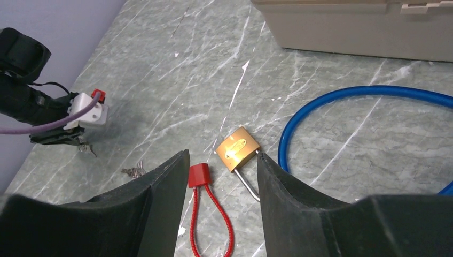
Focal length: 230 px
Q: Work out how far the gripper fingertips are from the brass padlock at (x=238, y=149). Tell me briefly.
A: I'd put it at 18.8 cm.
